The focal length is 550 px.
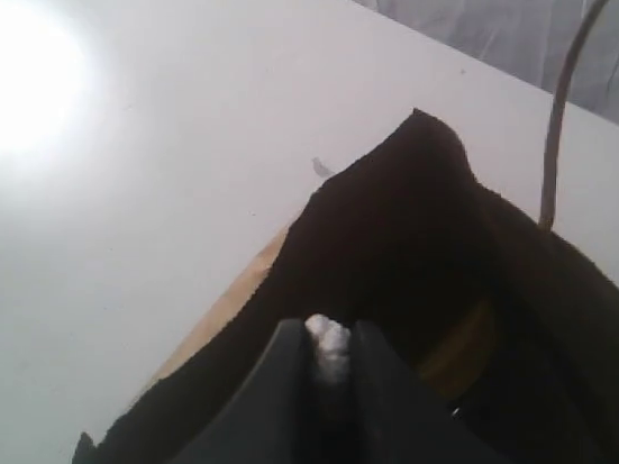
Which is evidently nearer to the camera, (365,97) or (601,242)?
(601,242)

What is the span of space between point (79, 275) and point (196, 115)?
0.209 m

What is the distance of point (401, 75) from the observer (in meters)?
0.566

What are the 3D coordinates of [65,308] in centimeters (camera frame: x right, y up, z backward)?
(-20.2, -6.3, -46.9)

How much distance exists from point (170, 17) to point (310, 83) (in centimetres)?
23.3

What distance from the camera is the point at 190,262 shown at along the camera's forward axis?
1.571 ft

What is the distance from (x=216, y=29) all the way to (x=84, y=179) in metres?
0.246

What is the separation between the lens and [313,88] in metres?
0.582

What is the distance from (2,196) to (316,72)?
34.0 centimetres

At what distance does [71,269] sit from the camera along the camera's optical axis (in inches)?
19.46

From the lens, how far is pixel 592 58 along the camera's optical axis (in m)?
0.576

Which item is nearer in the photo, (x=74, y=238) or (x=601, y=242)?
(x=601, y=242)

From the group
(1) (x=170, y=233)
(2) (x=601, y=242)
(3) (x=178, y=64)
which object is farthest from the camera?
(3) (x=178, y=64)

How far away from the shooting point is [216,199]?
1.704ft

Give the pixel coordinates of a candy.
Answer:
(327, 335)

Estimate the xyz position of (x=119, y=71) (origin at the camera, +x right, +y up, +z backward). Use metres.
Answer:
(-0.222, 0.188, -0.652)

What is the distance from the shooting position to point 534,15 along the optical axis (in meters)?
0.603

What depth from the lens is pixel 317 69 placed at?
1.960 feet
